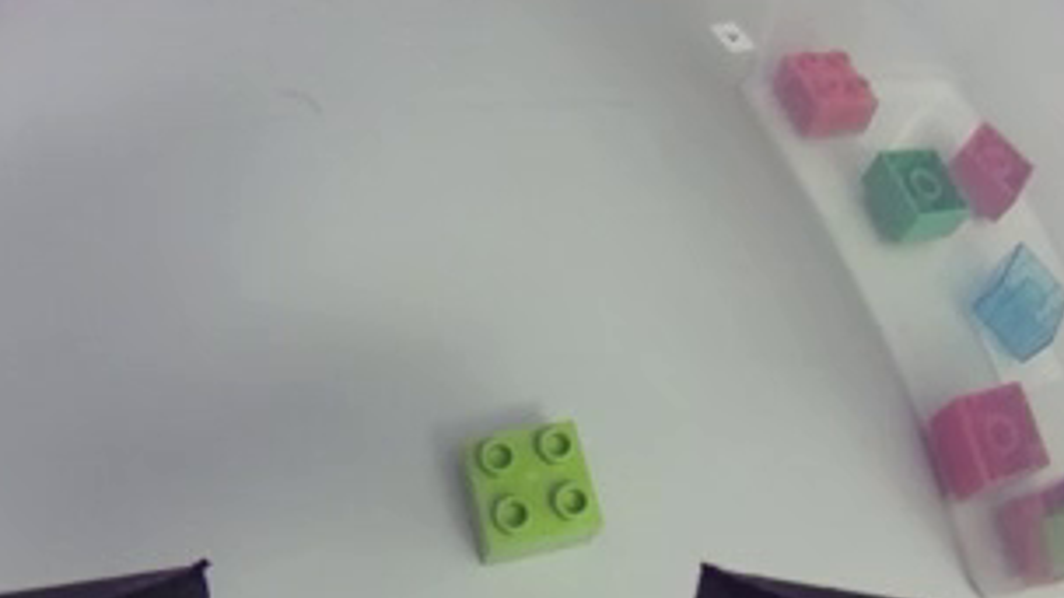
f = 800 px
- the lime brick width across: 0.03 meters
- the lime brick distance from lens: 0.21 meters
